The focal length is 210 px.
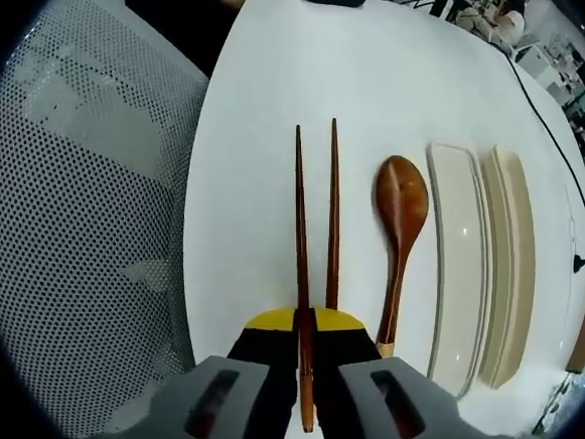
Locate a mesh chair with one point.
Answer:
[78,199]

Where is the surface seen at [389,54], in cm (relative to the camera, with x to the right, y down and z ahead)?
(10.6, -18.2, 16.5)

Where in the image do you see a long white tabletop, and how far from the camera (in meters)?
(269, 89), 0.156 meters

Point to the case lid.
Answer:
(510,270)

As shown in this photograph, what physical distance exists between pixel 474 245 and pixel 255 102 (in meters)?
0.215

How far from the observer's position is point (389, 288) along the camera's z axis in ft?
0.403

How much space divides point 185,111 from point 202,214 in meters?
0.103

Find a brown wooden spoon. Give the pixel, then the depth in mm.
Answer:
[401,220], 123 mm

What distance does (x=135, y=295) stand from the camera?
123mm

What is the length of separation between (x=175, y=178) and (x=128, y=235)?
64 mm

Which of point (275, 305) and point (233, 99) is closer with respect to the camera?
point (275, 305)

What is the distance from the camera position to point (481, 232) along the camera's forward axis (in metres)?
0.125

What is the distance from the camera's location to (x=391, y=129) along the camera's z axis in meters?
0.145

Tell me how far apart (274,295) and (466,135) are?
22.2cm

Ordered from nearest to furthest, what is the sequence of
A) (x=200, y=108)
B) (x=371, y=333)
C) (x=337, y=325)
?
(x=337, y=325)
(x=371, y=333)
(x=200, y=108)

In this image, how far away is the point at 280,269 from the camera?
129 millimetres

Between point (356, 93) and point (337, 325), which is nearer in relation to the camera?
point (337, 325)

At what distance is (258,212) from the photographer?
136 millimetres

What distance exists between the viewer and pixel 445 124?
0.478 ft

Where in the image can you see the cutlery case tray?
(461, 270)

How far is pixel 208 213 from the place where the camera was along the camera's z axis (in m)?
0.137

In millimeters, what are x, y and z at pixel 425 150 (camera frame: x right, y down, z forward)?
(107, -55, 141)
